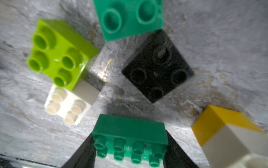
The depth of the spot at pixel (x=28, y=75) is 9.1 cm.
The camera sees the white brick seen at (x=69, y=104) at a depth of 7.8 cm.
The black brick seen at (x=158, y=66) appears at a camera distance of 5.5 cm.
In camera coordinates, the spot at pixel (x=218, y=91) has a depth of 8.0 cm.
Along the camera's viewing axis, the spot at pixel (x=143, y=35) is 6.6 cm out.
